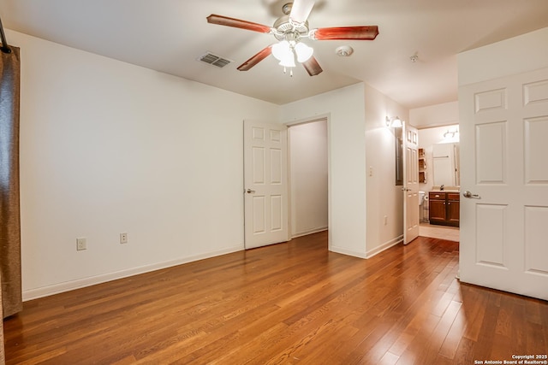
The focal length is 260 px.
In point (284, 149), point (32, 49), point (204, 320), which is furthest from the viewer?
point (284, 149)

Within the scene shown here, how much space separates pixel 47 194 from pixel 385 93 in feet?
14.8

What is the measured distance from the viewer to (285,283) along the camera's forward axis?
276 cm

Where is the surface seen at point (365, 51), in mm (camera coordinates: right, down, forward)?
(964, -1385, 2738)

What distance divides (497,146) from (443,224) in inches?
165

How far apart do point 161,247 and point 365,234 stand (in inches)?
107

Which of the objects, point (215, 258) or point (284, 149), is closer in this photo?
point (215, 258)

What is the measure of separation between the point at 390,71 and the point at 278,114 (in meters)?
2.08

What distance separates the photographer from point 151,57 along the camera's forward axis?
9.50ft

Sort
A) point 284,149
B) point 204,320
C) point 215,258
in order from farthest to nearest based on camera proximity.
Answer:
point 284,149
point 215,258
point 204,320

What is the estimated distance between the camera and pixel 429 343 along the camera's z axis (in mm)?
1729

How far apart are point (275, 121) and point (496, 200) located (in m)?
3.33

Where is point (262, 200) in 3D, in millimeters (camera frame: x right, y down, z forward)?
(-193, 301, 4336)

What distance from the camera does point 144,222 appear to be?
3137 millimetres

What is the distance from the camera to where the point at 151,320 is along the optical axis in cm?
206

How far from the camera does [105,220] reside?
285cm

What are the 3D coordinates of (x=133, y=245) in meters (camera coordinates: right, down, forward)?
(-1.65, 0.74, 3.04)

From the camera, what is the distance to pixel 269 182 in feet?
14.6

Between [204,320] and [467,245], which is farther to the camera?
[467,245]

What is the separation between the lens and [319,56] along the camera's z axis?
2846mm

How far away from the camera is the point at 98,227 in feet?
9.20

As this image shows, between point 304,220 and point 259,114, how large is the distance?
2239 mm

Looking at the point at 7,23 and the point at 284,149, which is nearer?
the point at 7,23
